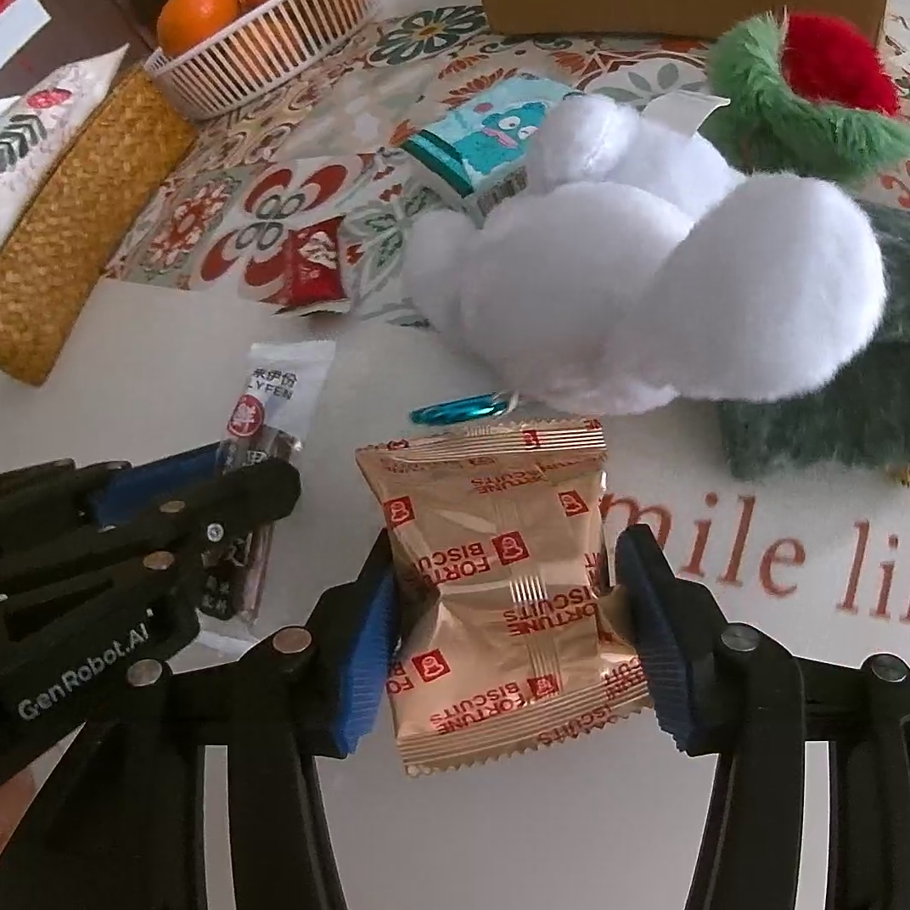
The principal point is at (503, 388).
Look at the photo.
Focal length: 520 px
> in camera coordinates (x right, y down, z forward), what is the position of the white plush toy? use mm.
[26, -26, 99]
